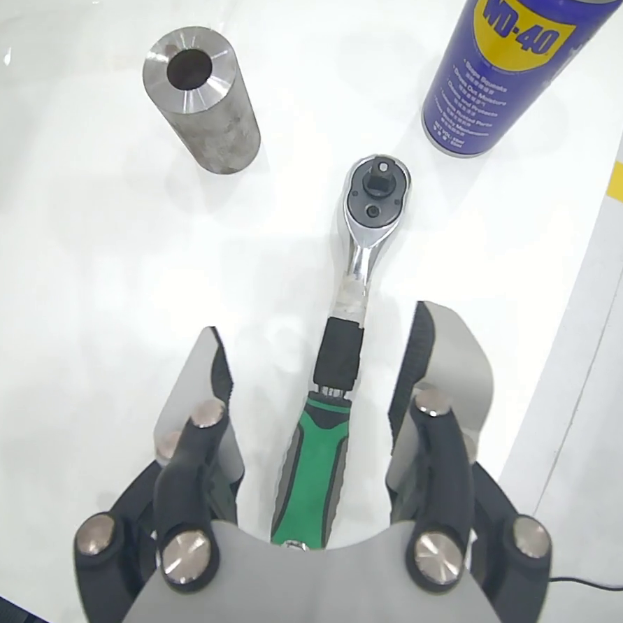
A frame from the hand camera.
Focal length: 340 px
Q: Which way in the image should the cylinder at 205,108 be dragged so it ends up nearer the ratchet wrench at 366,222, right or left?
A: right
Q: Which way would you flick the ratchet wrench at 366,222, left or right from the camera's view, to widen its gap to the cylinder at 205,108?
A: right
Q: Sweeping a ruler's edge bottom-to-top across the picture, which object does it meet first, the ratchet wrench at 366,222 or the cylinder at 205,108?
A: the ratchet wrench
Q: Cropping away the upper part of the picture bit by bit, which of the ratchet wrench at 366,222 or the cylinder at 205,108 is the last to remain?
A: the ratchet wrench
